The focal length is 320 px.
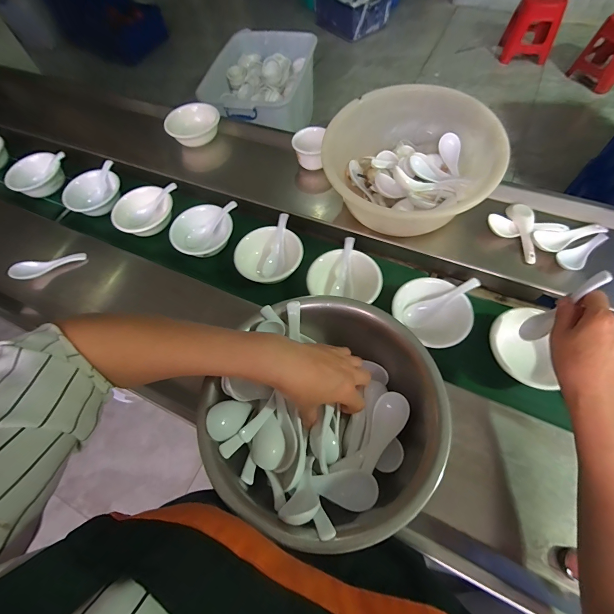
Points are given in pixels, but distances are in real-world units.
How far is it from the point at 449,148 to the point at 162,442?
1445 mm

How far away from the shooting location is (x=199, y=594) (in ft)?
0.61

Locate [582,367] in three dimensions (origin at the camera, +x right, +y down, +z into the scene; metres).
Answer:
(0.268, 0.059, 0.308)

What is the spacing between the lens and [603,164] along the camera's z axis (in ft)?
3.74

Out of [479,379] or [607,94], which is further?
[607,94]

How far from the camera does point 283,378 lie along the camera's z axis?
28.1cm

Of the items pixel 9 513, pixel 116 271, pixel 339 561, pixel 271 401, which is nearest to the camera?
pixel 9 513

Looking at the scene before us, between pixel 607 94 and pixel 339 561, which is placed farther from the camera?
pixel 607 94

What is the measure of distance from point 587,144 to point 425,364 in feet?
8.37

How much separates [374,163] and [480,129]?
16.6cm

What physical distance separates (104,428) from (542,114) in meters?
3.01

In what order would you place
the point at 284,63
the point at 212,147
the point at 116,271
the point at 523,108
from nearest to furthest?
the point at 212,147 → the point at 116,271 → the point at 284,63 → the point at 523,108

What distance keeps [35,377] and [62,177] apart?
689mm

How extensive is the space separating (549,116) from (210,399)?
2707mm

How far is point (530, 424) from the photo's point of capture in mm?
392

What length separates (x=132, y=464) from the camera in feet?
4.26

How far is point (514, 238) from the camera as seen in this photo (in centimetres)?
51.3

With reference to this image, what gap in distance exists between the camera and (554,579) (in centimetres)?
32.7

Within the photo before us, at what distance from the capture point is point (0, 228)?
3.013 feet

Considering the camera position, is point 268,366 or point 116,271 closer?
point 268,366

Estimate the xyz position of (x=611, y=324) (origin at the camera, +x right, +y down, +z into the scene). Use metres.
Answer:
(0.302, 0.017, 0.314)

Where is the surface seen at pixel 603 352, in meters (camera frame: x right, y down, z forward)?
(0.289, 0.045, 0.308)

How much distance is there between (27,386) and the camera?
0.23 m
